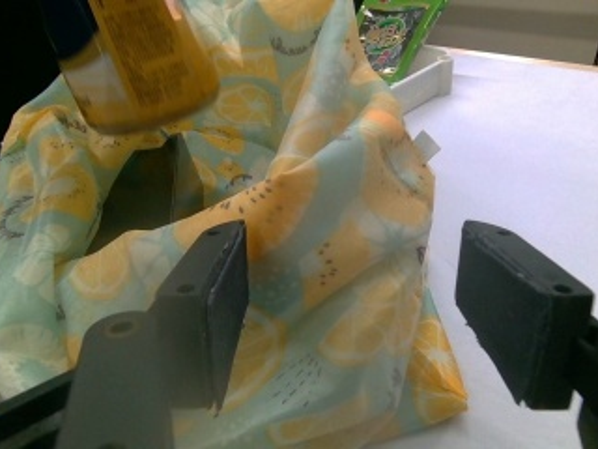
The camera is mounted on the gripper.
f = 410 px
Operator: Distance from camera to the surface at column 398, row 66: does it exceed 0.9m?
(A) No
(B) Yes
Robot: A
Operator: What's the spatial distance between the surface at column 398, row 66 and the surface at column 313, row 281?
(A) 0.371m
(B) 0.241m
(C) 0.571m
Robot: A
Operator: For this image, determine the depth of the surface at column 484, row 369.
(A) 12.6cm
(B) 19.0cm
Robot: B
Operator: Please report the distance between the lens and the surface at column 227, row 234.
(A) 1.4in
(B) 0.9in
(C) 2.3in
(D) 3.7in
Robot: D
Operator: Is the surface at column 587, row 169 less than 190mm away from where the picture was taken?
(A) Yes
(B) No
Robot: B
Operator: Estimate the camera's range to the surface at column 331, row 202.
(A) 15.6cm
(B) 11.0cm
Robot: B
